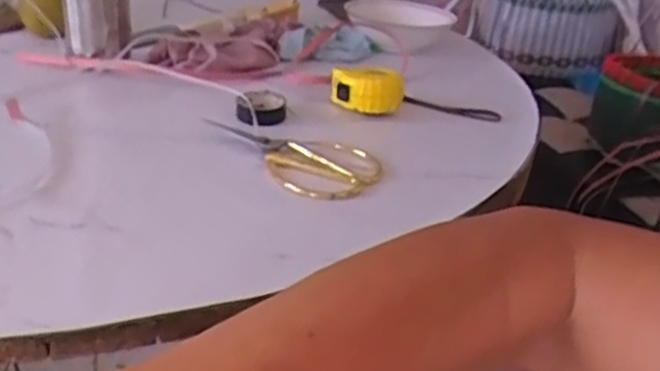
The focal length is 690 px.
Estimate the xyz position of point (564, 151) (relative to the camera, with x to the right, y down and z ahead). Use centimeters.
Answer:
(43.6, -6.3, 128.9)

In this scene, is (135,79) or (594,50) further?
(594,50)

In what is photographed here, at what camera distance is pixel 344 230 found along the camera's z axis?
52.7 centimetres

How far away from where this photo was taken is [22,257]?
0.46 meters

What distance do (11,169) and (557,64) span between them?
1.36 metres

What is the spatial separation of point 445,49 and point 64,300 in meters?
0.64

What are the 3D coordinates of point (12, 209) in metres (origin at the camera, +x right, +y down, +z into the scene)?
(-0.238, 0.018, 0.520)

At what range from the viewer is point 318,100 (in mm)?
756

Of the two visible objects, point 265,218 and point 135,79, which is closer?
point 265,218

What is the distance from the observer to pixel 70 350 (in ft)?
1.32

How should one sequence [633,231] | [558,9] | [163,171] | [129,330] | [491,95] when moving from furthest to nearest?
[558,9]
[491,95]
[163,171]
[129,330]
[633,231]

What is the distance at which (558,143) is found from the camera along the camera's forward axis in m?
1.31

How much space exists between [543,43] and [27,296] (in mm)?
1522

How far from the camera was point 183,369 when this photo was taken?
0.758 feet

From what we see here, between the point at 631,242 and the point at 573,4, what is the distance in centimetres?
141.7

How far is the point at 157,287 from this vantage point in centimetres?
46.0

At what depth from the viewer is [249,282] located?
464mm

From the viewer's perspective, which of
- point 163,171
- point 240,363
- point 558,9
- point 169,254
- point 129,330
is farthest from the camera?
point 558,9

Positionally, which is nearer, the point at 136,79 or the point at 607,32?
the point at 136,79

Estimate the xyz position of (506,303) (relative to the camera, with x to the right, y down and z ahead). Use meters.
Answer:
(0.068, 0.045, 0.267)

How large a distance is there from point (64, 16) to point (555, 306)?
2.334 feet

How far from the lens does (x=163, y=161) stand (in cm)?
61.2

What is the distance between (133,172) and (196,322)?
0.21 metres
